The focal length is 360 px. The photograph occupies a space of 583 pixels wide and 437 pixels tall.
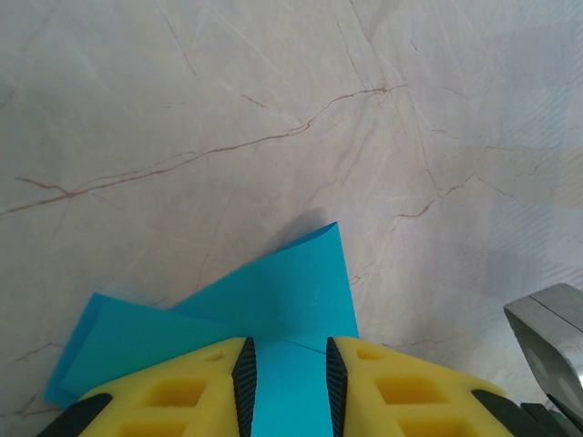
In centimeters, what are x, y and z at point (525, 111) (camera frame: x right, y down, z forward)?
(13.8, -6.2, 20.4)

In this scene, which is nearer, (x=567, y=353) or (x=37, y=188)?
(x=37, y=188)

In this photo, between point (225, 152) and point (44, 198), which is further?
point (225, 152)

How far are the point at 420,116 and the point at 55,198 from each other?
120mm

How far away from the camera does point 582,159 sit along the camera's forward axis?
31.3 centimetres

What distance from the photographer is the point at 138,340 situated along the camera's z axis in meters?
0.074

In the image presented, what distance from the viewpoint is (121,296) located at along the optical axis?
7.2cm

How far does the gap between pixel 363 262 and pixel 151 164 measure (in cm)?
7.8

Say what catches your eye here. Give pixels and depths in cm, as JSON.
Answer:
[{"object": "paper plane", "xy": [283, 300], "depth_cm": 9.8}]

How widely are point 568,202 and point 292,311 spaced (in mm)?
317

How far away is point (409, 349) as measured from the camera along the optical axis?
0.154m

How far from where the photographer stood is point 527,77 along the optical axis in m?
0.200

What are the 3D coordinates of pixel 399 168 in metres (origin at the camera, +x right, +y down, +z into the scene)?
(0.041, -0.018, 0.129)

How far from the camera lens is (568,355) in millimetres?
102

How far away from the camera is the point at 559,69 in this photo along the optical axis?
23.5 centimetres

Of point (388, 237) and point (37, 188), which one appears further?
point (388, 237)

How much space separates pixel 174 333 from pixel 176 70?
2.20 inches

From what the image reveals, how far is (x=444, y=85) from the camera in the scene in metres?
0.141
